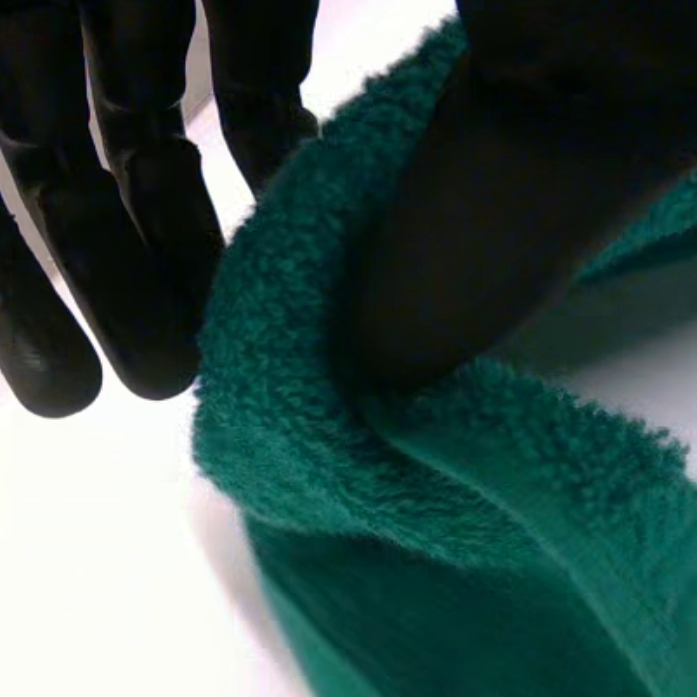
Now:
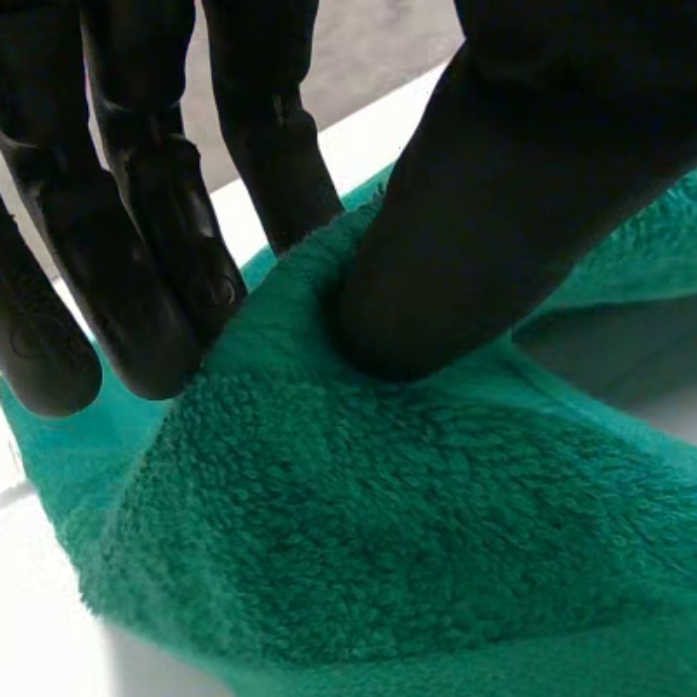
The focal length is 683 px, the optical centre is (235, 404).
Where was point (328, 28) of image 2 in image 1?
out of view
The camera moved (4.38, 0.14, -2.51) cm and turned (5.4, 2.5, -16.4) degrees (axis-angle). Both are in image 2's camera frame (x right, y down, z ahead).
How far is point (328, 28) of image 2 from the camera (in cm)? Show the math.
Same point in image 1: out of view, so can't triangulate
Depth by eye ≈ 67.0 cm
